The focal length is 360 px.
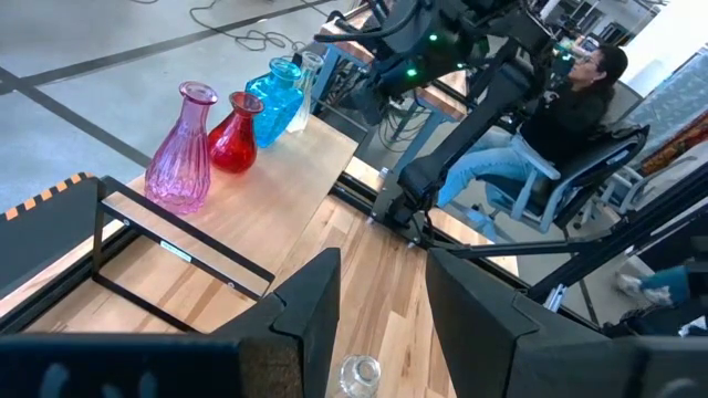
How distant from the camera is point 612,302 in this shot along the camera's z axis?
282.6 cm

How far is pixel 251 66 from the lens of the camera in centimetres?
288.4

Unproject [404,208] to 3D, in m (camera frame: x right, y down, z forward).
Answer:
(0.105, 0.014, 0.784)

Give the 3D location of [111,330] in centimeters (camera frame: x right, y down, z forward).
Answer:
(-29.6, 15.4, 42.8)

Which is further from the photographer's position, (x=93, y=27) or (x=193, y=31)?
(x=193, y=31)

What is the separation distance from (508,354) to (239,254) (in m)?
0.345

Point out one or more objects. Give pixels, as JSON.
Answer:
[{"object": "clear vase", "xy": [297, 101]}, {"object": "person", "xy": [575, 100]}]

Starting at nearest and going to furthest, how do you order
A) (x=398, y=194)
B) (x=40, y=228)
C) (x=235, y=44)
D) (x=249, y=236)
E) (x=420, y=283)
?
(x=249, y=236) < (x=420, y=283) < (x=398, y=194) < (x=40, y=228) < (x=235, y=44)

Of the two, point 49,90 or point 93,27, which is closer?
point 49,90

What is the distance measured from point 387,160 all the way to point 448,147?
1.985m

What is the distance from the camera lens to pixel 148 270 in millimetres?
498

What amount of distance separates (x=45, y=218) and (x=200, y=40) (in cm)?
201.0

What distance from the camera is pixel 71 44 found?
2.047m

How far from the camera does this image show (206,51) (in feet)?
8.941

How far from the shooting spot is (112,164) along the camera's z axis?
1619 mm

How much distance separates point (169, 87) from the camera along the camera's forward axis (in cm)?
220.1

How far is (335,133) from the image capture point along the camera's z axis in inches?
27.50

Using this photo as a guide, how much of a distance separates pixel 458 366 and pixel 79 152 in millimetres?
1978
